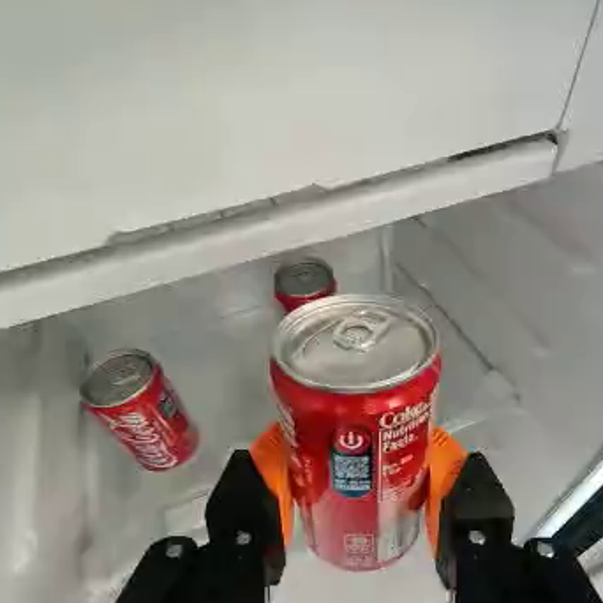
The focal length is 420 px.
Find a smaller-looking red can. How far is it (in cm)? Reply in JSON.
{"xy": [302, 286], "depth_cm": 37.5}
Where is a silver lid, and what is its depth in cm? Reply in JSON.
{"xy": [357, 344], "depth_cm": 13.2}
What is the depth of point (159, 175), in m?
0.142
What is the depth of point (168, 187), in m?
0.146
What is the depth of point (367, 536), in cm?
15.7
